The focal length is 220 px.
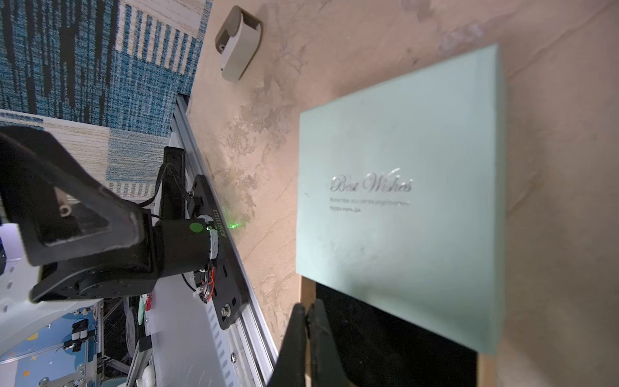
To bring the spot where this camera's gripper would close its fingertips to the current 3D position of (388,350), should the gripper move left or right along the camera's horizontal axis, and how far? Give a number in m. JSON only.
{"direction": "right", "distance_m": 0.039}

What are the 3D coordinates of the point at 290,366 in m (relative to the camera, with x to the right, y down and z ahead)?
(-0.004, 0.047, 0.062)

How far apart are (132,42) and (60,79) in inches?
4.83

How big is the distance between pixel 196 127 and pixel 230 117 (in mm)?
126

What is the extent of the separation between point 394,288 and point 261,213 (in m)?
0.158

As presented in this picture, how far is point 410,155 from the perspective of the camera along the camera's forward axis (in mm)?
84

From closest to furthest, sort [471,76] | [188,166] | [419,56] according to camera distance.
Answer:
[471,76] < [419,56] < [188,166]

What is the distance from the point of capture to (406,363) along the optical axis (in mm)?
98

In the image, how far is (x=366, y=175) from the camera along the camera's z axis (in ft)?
0.321

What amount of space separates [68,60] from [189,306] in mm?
411

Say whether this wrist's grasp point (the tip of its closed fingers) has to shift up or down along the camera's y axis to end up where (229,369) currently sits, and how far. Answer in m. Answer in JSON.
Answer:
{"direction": "down", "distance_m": 0.145}

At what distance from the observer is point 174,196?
1.206 ft

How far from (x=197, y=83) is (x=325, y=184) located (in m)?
0.358

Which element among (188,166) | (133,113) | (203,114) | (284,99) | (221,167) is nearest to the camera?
(284,99)

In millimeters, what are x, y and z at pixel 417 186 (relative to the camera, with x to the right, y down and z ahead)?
(43, -2, 82)

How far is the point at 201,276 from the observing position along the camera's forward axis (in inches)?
11.41

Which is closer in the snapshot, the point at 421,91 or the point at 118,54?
the point at 421,91

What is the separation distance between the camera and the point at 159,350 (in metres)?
0.481

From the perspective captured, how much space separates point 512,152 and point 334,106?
79 mm

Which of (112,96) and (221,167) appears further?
(112,96)

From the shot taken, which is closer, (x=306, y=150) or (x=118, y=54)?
(x=306, y=150)

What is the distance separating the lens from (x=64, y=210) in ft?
0.387

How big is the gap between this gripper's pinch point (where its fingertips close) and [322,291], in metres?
0.039

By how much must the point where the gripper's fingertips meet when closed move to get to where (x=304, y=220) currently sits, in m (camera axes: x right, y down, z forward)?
(-0.001, -0.035, 0.029)

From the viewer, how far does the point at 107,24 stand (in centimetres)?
33.8

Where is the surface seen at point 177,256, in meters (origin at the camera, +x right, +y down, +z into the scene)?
(-0.145, 0.068, 0.247)

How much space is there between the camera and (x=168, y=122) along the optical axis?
47.9 cm
